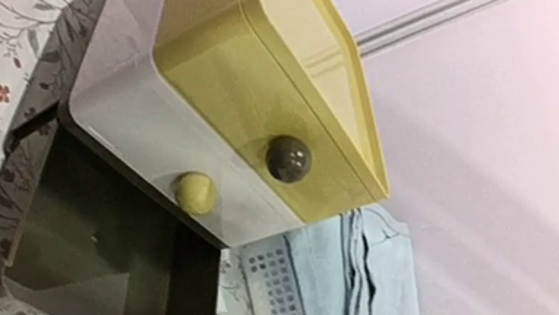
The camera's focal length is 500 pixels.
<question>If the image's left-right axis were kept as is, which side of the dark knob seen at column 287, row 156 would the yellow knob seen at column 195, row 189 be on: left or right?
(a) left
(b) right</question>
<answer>a</answer>
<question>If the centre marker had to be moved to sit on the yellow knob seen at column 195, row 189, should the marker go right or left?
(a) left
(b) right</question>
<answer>a</answer>
